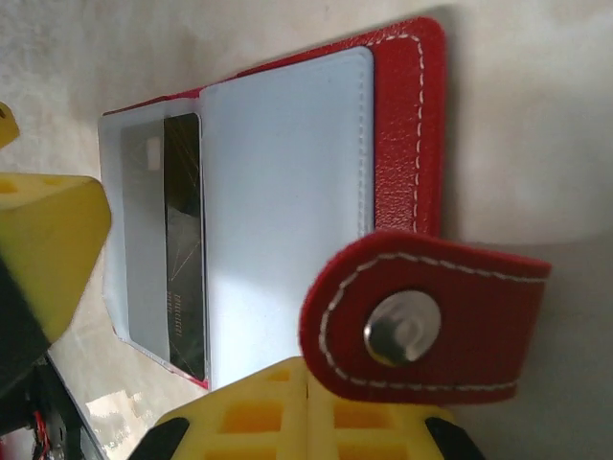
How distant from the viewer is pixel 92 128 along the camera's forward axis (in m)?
0.198

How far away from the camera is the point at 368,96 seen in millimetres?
75

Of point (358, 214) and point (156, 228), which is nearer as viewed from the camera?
point (358, 214)

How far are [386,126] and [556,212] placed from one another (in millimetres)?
33

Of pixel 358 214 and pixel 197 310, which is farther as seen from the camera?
pixel 197 310

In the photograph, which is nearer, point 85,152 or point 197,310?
point 197,310

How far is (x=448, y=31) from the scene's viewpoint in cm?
6.9

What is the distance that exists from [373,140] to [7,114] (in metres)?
0.166

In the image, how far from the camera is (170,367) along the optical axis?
13.9 centimetres

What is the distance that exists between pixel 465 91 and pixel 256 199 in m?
0.054

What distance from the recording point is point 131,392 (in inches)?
7.76

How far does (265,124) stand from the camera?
0.093 meters

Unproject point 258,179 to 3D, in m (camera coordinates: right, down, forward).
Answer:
(-0.012, -0.014, 0.096)

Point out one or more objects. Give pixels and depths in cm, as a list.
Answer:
- card holder [288,192]: 9.0 cm
- metal snap [402,329]: 5.2 cm
- pocketed card [183,249]: 12.4 cm

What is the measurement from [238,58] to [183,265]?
0.220 feet

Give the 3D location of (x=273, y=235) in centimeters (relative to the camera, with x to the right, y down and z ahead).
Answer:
(-0.8, 0.0, 9.4)

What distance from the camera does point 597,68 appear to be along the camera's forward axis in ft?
0.181

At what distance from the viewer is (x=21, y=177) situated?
87 mm
